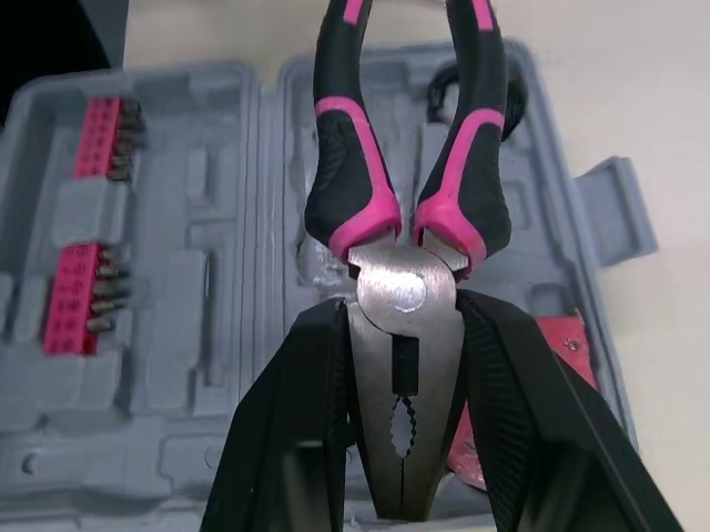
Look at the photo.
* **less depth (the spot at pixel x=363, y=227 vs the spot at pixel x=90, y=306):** The spot at pixel x=363, y=227.
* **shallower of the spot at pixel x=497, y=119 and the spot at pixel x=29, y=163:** The spot at pixel x=497, y=119.
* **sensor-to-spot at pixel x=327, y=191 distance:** 9.0 cm.
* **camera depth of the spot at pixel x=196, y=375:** 17.6 cm.
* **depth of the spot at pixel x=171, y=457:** 16.8 cm.
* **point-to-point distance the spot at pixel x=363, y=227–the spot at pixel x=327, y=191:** 1.1 cm.
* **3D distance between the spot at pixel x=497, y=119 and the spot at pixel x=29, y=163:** 22.2 cm.
